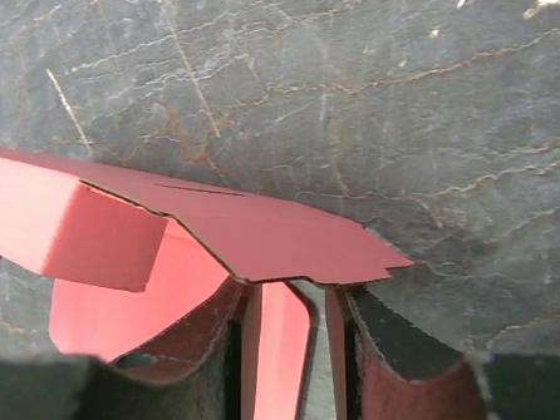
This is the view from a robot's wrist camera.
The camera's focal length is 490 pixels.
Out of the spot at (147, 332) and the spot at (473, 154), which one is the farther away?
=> spot at (147, 332)
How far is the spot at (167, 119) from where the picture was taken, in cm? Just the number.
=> 21.6
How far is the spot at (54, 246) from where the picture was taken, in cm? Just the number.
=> 11.0
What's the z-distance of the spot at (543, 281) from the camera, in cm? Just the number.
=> 12.4
